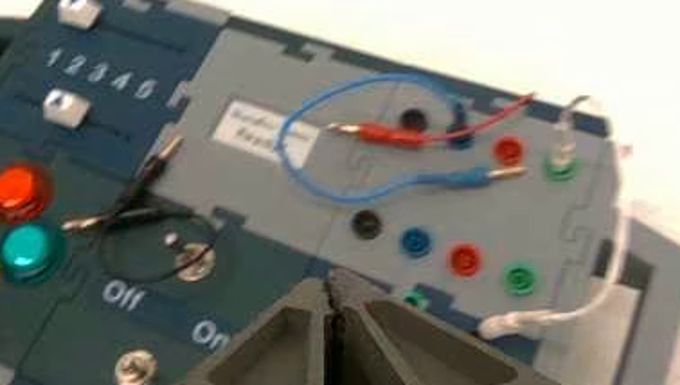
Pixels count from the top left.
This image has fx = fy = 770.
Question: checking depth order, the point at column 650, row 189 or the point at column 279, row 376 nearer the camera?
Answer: the point at column 279, row 376

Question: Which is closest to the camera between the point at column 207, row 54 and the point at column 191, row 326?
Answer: the point at column 191, row 326

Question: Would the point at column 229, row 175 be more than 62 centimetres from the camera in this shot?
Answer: no

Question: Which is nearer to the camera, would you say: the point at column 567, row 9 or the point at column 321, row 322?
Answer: the point at column 321, row 322

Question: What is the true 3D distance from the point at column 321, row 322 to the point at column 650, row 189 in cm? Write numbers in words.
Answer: thirty-six centimetres

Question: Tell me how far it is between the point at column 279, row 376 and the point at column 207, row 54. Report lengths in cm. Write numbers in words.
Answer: thirty-two centimetres

